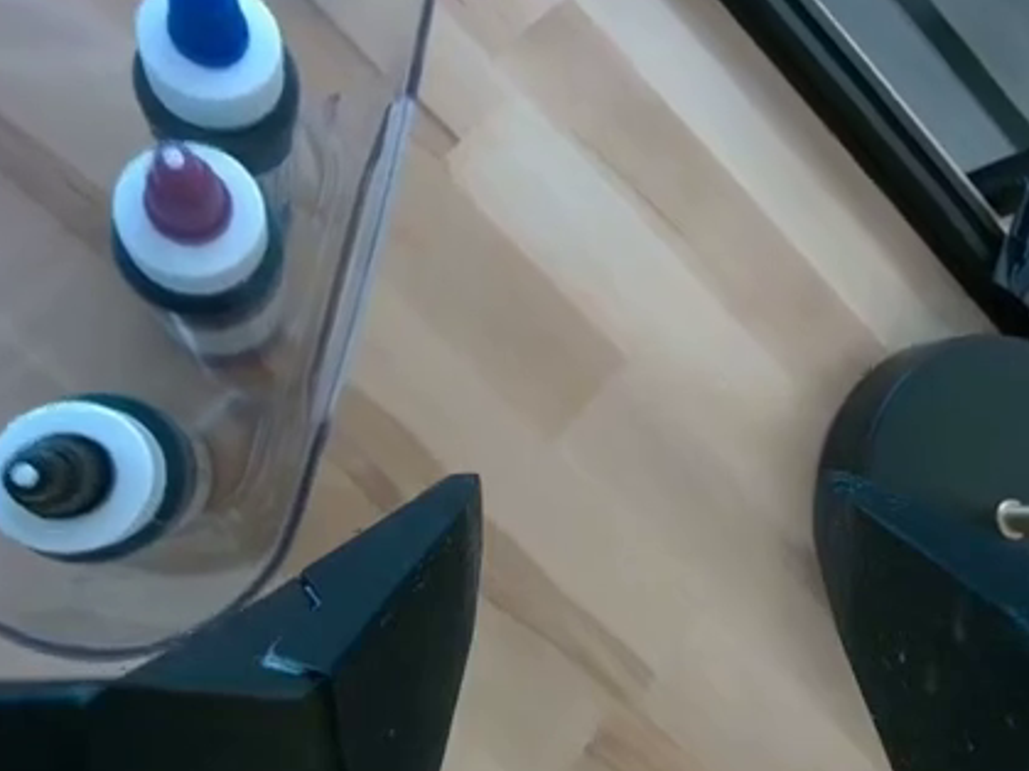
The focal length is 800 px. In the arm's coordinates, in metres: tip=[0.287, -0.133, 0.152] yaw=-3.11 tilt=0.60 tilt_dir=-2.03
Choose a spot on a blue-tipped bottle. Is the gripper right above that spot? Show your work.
Blue-tipped bottle: pixel (217, 87)
Spot straight below the gripper: (472, 514)
Gap right in the image ~ -0.071 m
Gap up in the image ~ 0.084 m
Image right, in the arm's axes = (cos(yaw), sin(yaw)) = (cos(-3.11), sin(-3.11)) = (-1.000, -0.032)
Image up, in the arm's axes = (-sin(yaw), cos(yaw)) = (0.032, -1.000)
Move = gap right * image right + gap up * image up = -0.071 * (-1.000, -0.032) + 0.084 * (0.032, -1.000) = (0.074, -0.082) m
Goal = tip + move = (0.287, -0.133) + (0.074, -0.082) = (0.361, -0.215) m
Distance to move = sqrt(0.074**2 + (-0.082)**2) = 0.110 m
Lined up (within 0.02 m)? 0.110 >= 0.02, so no
